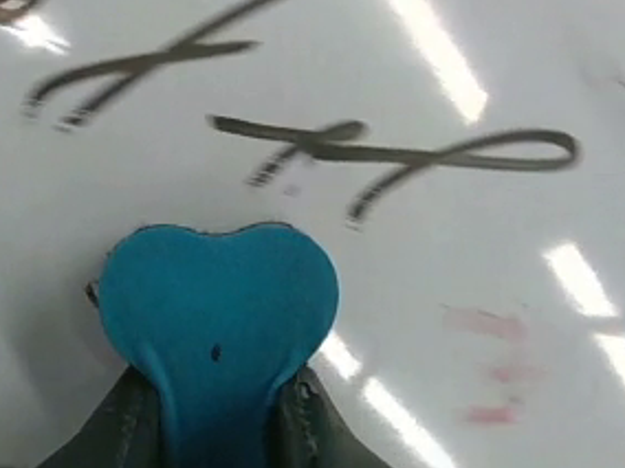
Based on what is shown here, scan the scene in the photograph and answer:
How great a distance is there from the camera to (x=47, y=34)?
0.139 meters

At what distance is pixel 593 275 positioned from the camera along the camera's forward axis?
16.9 centimetres

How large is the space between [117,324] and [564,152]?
8.8 cm

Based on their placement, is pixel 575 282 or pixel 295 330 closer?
pixel 295 330

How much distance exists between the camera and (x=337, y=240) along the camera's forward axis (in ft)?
0.512

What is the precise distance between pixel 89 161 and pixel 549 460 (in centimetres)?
10.6

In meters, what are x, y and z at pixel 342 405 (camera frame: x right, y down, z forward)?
(0.005, 0.032, 0.161)

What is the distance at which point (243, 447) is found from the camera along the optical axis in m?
0.124

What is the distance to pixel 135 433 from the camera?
10.8cm

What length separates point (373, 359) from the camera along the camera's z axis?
16.1cm

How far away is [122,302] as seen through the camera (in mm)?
128

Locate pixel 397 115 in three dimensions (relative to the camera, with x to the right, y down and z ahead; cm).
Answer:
(1.4, -2.1, 15.5)

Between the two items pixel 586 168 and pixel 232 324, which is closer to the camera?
pixel 232 324

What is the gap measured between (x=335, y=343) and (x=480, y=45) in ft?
0.194

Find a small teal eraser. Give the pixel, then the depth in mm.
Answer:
(218, 308), 127 mm

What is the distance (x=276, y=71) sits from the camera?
0.149 metres

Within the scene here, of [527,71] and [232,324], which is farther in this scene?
[527,71]

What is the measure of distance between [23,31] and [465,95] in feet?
0.253
